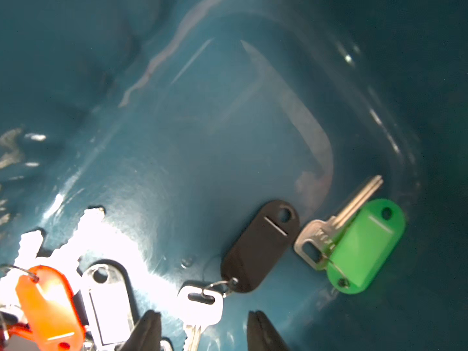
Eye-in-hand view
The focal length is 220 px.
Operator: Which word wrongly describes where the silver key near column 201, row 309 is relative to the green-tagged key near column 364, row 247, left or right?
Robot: Right.
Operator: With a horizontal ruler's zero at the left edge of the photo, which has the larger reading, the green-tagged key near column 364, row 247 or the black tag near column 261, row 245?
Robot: The green-tagged key.
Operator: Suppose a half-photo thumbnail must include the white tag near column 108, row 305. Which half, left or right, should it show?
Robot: Left.
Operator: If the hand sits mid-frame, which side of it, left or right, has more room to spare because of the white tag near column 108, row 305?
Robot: Right.
